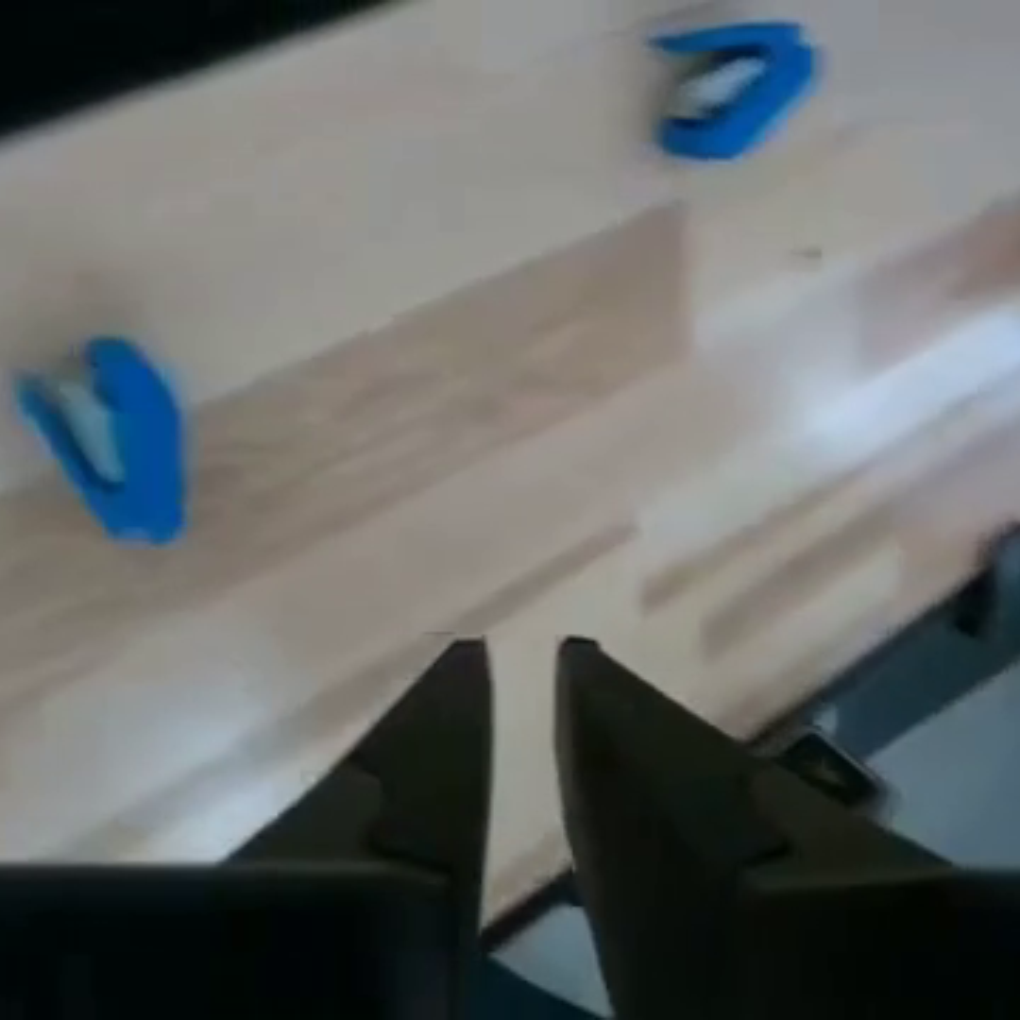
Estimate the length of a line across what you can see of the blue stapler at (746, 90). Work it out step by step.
Real size: about 3.3 cm
Edges: (674, 93), (807, 89)
Size in pixels = sqrt((807 - 674)^2 + (93 - 89)^2) = 133 px
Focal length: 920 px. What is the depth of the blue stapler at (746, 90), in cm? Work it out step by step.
Depth = focal length * real size / size in pixels = 920 * 3.3 / 133 = 22.8 cm
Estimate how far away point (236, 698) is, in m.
0.233
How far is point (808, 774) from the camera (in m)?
0.359
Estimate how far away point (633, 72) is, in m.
0.215
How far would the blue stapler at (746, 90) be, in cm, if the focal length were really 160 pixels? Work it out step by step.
Depth = focal length * real size / size in pixels = 160 * 3.3 / 133 = 4.0 cm
